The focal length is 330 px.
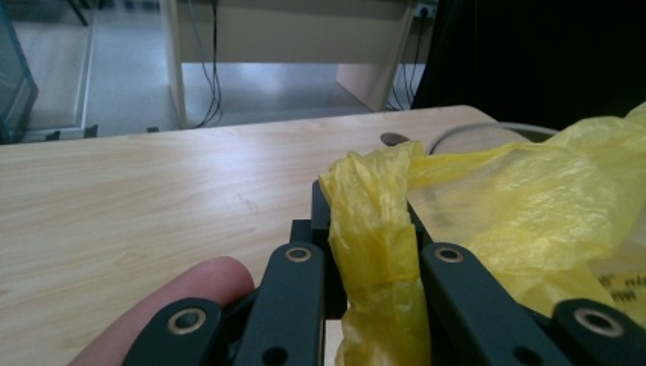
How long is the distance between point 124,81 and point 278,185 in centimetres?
199.8

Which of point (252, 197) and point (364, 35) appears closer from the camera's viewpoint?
point (252, 197)

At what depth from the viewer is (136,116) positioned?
5.378ft

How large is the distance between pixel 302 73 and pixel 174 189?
91.11 inches

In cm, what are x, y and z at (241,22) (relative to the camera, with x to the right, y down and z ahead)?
(-34.1, -68.4, 140.3)

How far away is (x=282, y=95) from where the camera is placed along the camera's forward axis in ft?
7.013

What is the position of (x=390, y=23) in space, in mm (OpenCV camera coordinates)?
(362, -827, 1713)

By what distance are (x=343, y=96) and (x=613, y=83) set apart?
1492 mm

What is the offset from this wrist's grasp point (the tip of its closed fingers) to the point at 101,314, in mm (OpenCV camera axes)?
(-159, 83, 108)

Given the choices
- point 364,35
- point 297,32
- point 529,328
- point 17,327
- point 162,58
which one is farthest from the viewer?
point 162,58

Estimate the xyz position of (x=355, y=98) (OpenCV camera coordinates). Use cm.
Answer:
(23.7, -57.7, 227.1)

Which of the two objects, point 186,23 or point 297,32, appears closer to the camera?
point 186,23

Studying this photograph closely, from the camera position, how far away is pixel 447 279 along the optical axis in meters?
0.064

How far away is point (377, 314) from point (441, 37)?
1565mm

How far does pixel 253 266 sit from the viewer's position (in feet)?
0.891

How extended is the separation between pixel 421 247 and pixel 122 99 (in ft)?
6.683

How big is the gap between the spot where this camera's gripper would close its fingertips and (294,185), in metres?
0.254

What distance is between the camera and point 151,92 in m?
1.868

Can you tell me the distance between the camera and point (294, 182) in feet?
1.208

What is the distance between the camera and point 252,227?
304 mm

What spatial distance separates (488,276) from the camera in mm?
65

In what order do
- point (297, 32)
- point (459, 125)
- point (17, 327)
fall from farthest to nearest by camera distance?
point (297, 32) → point (459, 125) → point (17, 327)

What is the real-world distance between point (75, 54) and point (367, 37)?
1.851 meters

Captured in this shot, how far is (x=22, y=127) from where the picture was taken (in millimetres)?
1320

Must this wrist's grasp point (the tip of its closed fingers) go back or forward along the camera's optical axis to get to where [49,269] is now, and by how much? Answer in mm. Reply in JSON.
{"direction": "forward", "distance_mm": 127}

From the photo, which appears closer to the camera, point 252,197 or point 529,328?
point 529,328

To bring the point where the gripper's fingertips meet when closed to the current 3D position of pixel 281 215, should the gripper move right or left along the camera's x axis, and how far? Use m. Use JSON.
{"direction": "left", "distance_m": 0.050}
